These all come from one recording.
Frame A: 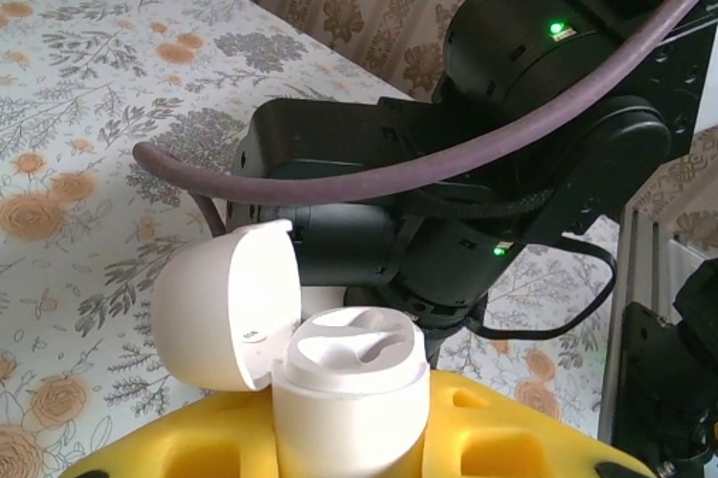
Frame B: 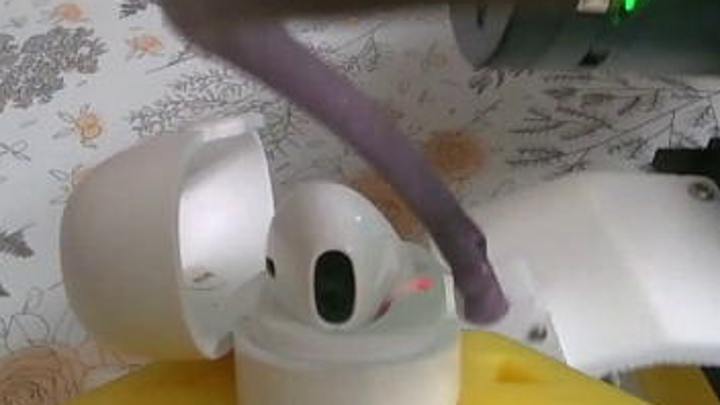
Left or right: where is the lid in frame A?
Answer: Left.
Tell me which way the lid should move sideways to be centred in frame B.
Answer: Right.
